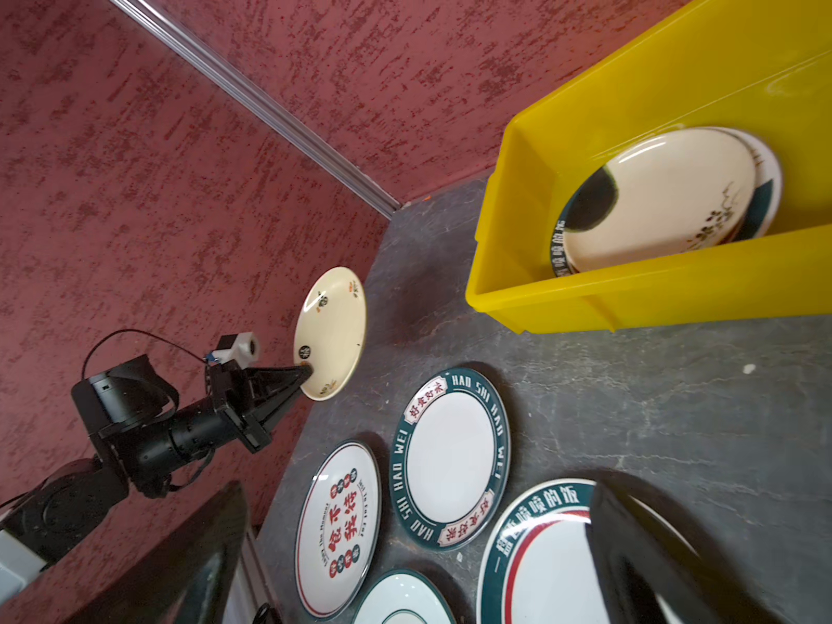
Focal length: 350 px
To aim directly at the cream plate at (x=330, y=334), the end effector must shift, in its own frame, down.
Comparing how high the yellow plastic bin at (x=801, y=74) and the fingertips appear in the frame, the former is higher.
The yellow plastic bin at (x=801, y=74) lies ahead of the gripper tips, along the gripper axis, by 11.0 inches.
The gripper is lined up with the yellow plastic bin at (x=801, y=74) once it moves 12.7 inches right and 4.7 inches up.
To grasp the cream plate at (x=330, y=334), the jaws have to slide left.
